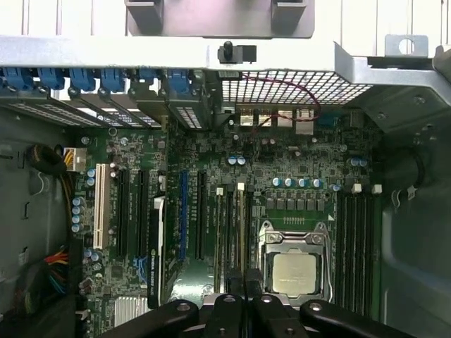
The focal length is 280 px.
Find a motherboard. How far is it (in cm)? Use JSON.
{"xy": [179, 210], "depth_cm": 26.5}
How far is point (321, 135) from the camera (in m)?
0.291
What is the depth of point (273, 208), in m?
0.288
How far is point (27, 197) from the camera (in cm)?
23.5
